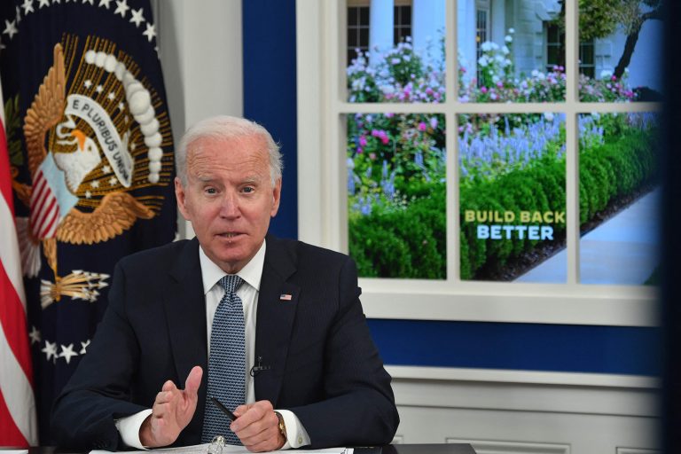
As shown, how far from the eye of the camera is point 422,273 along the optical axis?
569 centimetres

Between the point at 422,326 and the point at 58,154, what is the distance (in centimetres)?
123

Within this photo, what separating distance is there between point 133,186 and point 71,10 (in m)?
0.56

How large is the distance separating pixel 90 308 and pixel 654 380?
441 centimetres

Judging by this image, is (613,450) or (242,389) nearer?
(242,389)

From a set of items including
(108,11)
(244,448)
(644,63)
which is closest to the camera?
(644,63)

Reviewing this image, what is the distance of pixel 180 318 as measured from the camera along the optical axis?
362cm

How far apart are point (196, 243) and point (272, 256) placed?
0.62 feet

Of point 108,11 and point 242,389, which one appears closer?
point 242,389

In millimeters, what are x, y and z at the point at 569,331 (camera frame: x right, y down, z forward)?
(685, 312, 5234)

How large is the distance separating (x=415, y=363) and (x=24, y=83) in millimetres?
1470

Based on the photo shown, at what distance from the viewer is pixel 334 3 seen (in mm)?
5469

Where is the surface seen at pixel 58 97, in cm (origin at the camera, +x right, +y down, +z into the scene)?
(-84, -38, 518)

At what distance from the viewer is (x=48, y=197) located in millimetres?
5227

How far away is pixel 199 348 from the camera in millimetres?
3541

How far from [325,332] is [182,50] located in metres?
2.27

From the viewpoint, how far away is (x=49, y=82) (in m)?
5.18

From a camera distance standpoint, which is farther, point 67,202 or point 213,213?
point 67,202

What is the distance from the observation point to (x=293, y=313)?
362cm

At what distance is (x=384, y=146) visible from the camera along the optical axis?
577 cm

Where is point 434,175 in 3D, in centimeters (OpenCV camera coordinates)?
(31, -17, 570)

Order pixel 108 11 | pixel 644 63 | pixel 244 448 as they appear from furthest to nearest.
pixel 108 11, pixel 244 448, pixel 644 63

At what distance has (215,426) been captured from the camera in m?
3.44
